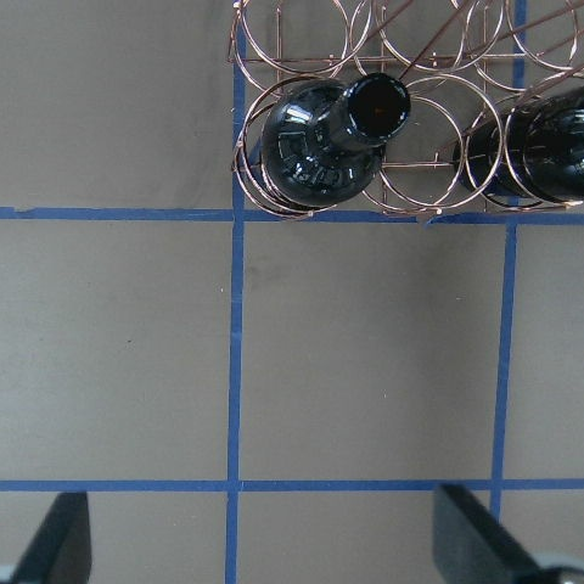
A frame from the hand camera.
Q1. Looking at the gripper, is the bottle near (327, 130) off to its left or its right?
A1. right

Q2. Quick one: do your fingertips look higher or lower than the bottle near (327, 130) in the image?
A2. lower

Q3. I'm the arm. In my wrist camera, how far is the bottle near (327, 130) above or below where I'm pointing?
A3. 4.9in up

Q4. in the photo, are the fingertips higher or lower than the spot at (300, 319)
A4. lower

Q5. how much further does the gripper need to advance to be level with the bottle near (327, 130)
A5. 4.7in

